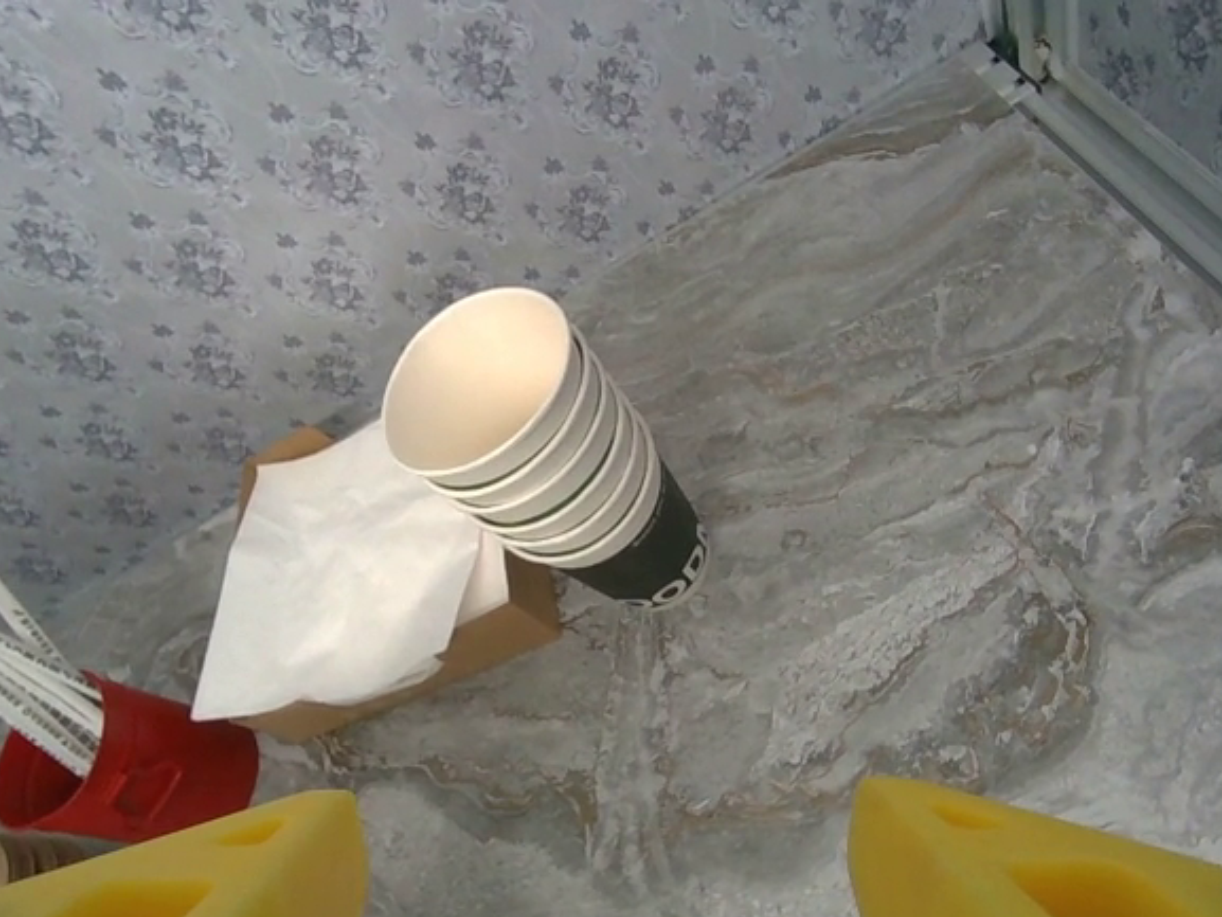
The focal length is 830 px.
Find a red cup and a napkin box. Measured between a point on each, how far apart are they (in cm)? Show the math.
Red cup: pixel (166, 774), depth: about 48.9 cm
Napkin box: pixel (519, 625), depth: about 46.6 cm
Gap across the image: about 23.3 cm
Depth gap = 48.9 - 46.6 = 2.3 cm
Straight-line distance = sqrt(gap across the image^2 + depth gap^2) = sqrt(23.3^2 + 2.3^2) = 23.4 cm
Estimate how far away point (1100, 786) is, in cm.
33.3
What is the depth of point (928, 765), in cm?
36.6
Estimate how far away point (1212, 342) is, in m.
0.387
